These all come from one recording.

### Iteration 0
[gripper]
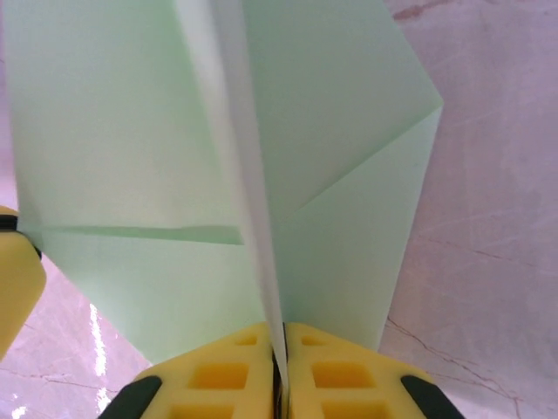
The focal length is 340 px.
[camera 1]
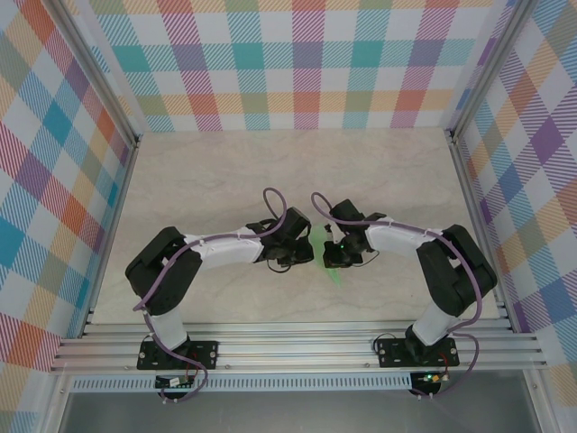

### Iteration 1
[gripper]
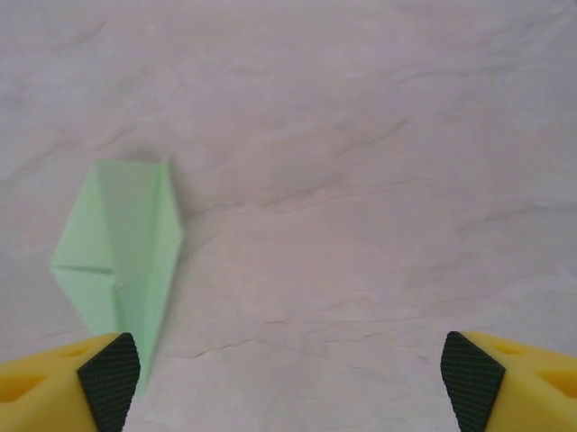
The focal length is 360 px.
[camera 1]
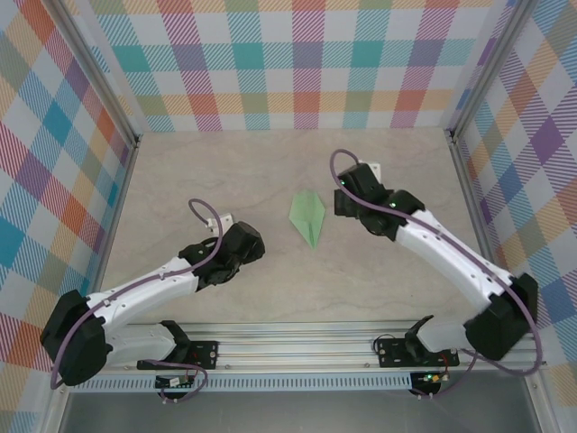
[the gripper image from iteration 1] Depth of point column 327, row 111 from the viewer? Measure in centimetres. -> It's about 36.5 centimetres away.
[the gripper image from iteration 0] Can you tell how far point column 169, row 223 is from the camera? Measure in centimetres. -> About 9.2 centimetres.
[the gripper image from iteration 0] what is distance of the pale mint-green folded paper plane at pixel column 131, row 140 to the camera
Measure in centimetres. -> 9.0 centimetres.
